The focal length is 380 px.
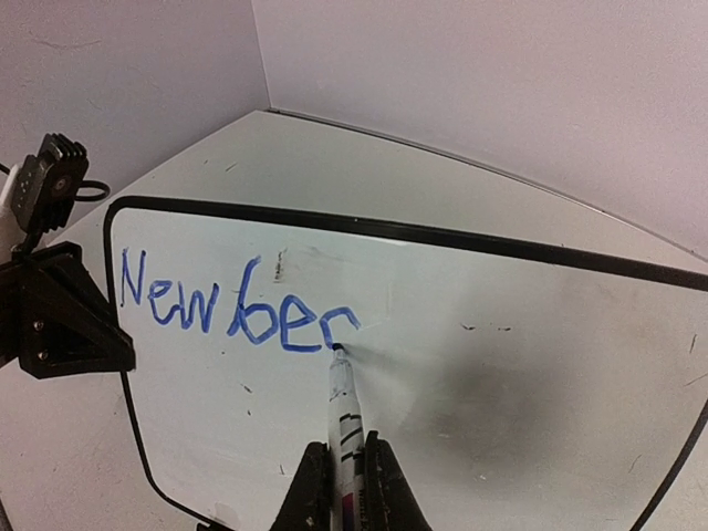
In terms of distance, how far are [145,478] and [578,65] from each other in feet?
2.103

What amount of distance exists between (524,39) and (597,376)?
1.518ft

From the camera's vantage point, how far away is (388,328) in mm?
138

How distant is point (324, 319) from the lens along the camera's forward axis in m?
0.144

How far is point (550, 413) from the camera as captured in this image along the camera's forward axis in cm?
12.8

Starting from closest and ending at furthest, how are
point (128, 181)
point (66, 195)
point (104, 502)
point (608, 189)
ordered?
1. point (66, 195)
2. point (104, 502)
3. point (608, 189)
4. point (128, 181)

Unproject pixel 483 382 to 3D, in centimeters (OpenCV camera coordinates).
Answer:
(5.2, 4.3, 13.3)

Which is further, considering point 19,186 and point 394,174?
point 394,174

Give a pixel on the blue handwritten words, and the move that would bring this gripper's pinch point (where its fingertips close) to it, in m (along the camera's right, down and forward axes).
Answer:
[241,305], offset (-0.045, -0.035, 0.060)

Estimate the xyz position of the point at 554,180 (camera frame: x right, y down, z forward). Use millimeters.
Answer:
(311, -129, 501)

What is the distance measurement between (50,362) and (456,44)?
1.904 feet

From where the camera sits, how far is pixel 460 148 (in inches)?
22.66

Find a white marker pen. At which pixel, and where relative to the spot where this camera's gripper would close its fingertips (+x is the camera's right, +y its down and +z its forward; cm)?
(344, 425), offset (-0.3, -0.9, 0.3)

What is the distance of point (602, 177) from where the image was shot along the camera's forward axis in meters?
0.445

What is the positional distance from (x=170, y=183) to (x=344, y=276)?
1.764ft

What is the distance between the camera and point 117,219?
0.166 meters

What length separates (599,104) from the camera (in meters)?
0.389

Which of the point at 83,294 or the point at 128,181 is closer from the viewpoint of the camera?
the point at 83,294

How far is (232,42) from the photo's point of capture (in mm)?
640
